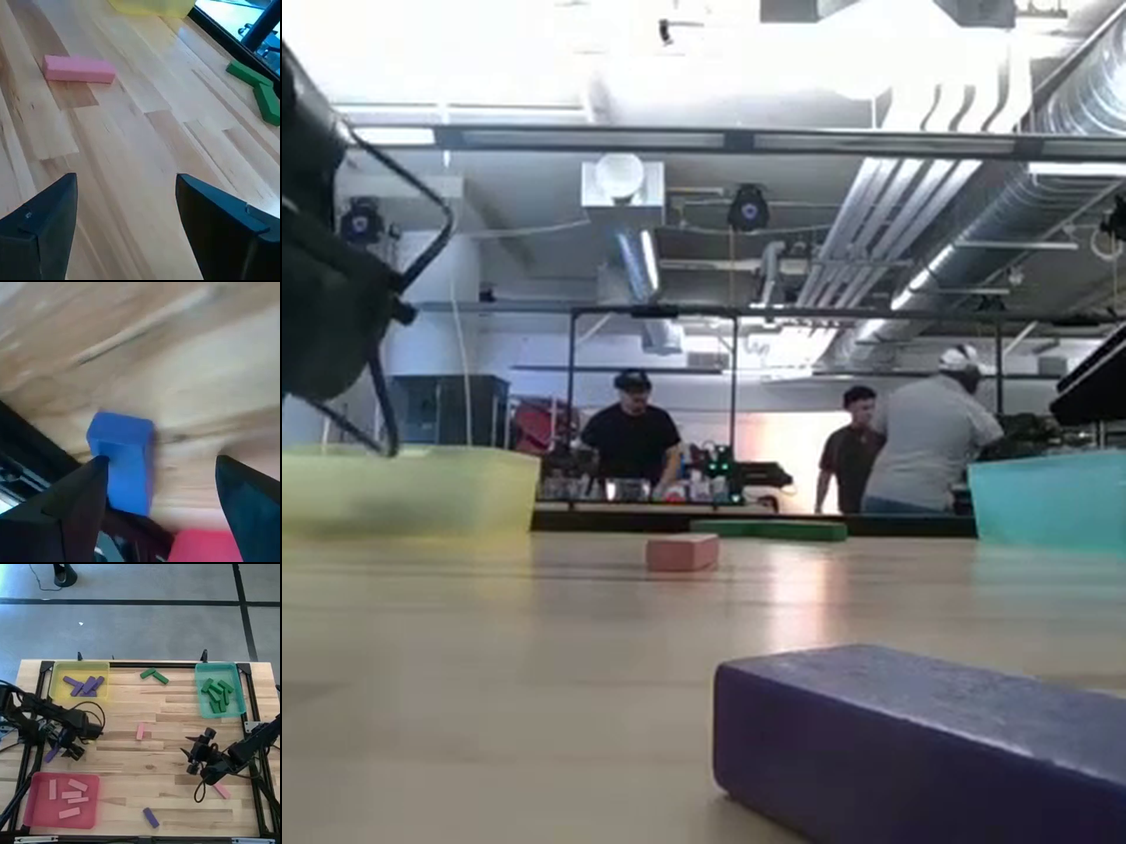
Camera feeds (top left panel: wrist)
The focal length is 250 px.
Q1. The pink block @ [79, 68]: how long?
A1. Around 7.6 cm.

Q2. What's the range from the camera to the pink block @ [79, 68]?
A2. Around 26.1 cm.

